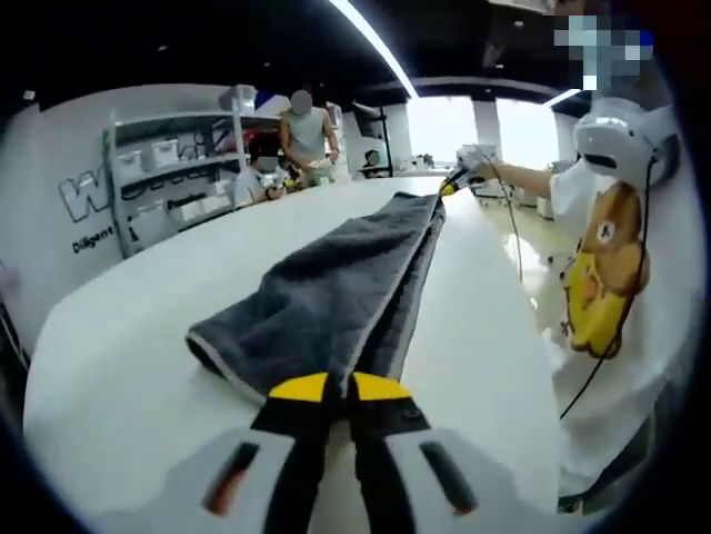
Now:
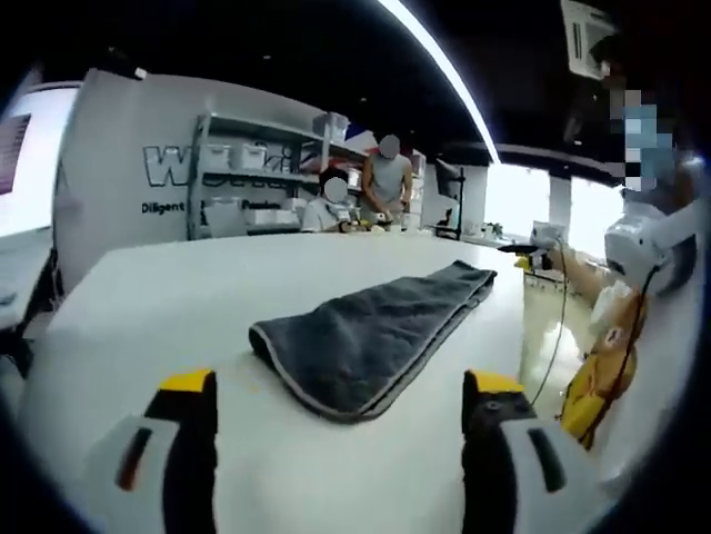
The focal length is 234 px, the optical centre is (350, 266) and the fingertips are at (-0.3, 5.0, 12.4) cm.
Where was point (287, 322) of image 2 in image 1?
[227, 315]
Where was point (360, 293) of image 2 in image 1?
[305, 248]
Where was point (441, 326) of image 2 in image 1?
[412, 255]
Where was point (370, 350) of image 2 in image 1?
[332, 309]
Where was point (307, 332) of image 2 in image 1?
[254, 317]
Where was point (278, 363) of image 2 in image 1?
[224, 366]
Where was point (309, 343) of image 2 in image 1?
[258, 329]
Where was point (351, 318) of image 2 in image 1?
[302, 279]
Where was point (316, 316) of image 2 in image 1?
[260, 294]
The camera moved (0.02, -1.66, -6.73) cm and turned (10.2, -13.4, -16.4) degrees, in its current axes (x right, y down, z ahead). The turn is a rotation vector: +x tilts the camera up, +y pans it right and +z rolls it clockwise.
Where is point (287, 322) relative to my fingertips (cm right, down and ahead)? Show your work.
Same point in image 1: (227, 315)
Lens distortion: too large to triangulate
Estimated depth ≈ 24.3 cm
Right of the camera ≈ -6.8 cm
Down from the camera ≈ 6.1 cm
Offset = (right, down, depth) − fingertips = (-6.8, 6.1, 24.3) − (-0.3, 5.0, 12.4) = (-6.5, 1.1, 11.9) cm
Between the fingers? no
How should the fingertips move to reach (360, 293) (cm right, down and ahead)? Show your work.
Same point in image 1: (305, 248)
Lens distortion: small
Corrected for the turn = (305, 248) rotated by (-10.2, 13.4, 16.4) degrees = (361, 285)
Parallax in y = 285 − 293 = -8 px, too small to triangulate
Estimated depth ≈ 34.3 cm
Right of the camera = (x − centre x) × depth ÷ focal length = (360 − 350) × 34.3 ÷ 234 = 1.5 cm
Down from the camera = (y − centre y) × depth ÷ focal length = (293 − 266) × 34.3 ÷ 234 = 4.0 cm
Offset = (right, down, depth) − fingertips = (1.5, 4.0, 34.3) − (-0.3, 5.0, 12.4) = (1.8, -1.0, 21.9) cm
Between the fingers? no
